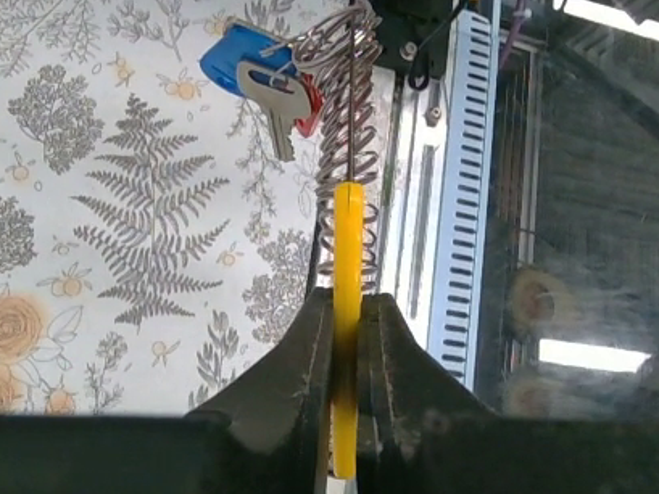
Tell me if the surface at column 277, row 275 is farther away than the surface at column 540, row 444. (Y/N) Y
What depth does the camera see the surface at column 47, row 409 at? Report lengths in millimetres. 388
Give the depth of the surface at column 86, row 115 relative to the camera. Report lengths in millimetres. 426
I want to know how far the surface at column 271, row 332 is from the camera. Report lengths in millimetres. 432
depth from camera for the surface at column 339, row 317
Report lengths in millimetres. 123
